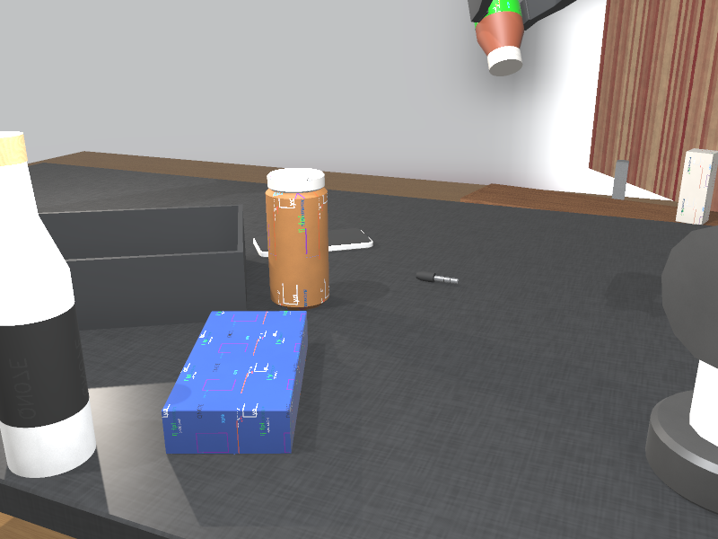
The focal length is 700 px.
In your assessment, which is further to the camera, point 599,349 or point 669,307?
point 599,349

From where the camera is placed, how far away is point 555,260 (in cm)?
91.7

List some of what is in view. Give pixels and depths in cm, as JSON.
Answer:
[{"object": "bottle", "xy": [502, 37], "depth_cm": 62.0}, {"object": "jar", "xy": [297, 238], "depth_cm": 72.7}]

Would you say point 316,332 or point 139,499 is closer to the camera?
point 139,499

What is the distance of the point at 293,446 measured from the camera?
516 mm

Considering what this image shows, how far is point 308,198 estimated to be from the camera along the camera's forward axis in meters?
0.716

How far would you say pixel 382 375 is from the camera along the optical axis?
0.619 metres

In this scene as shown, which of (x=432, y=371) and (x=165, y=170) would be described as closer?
(x=432, y=371)

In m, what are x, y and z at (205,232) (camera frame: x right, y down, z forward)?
(-0.198, -0.048, 0.896)

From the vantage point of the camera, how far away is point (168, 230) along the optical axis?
88.8cm

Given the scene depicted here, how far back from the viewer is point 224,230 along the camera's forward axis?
0.900m

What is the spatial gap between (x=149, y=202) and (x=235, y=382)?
76.2 centimetres

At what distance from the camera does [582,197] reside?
2150 mm

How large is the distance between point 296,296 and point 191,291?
0.361 feet

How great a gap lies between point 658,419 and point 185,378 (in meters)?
0.348

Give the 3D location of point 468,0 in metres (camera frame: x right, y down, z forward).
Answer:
(0.100, -0.244, 0.632)

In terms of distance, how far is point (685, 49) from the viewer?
4.439m

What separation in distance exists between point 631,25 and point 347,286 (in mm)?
4920
